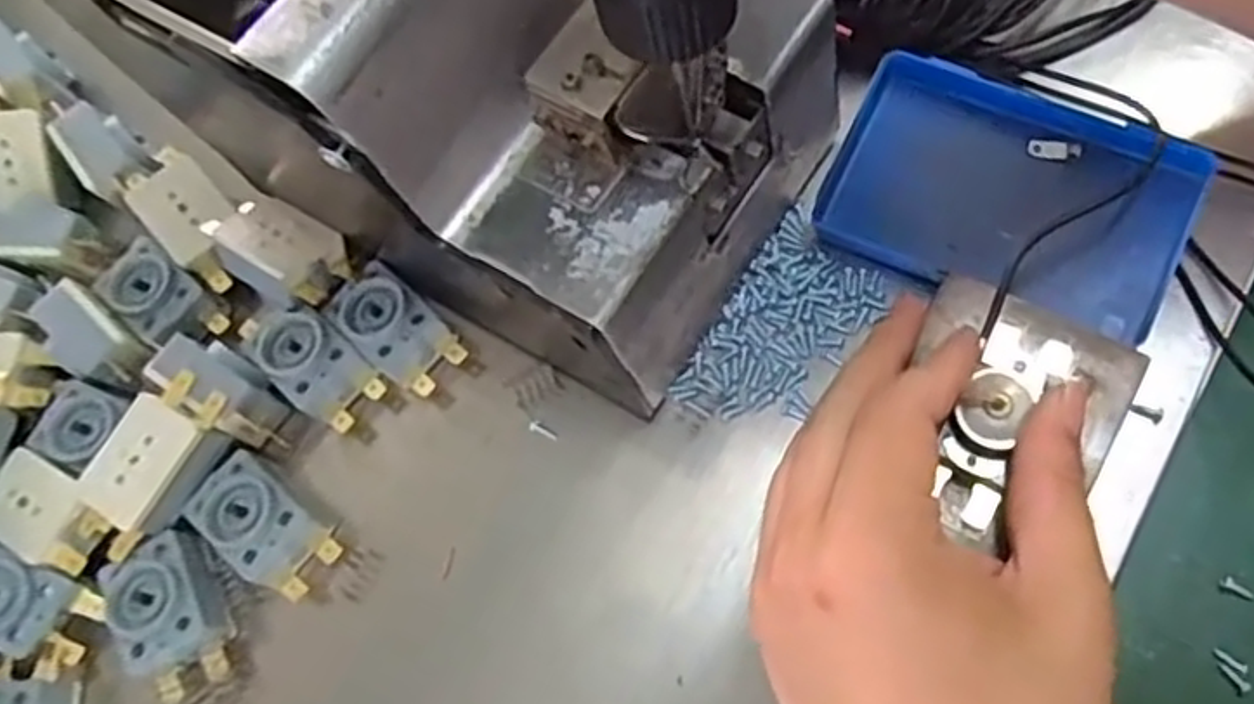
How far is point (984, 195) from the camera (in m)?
0.31
